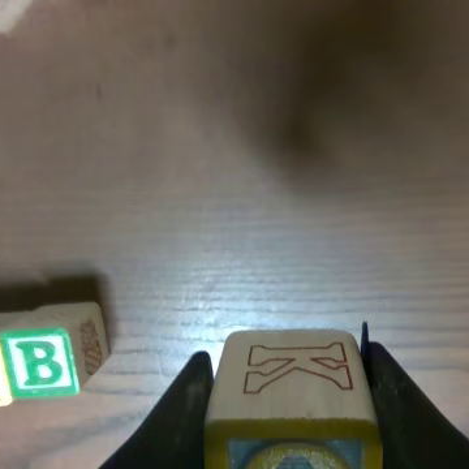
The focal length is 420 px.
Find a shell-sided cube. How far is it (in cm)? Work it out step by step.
Location: (289, 408)
Edge pixels: (210, 399), (370, 399)
Apparent span = 370 - 210 = 160 px
Physical span ≈ 2.8 cm
Depth = focal length · physical span / apparent span = 420 · 2.8 / 160 = 7.3 cm
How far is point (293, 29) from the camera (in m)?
0.173
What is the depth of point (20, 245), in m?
0.193
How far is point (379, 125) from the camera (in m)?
0.178
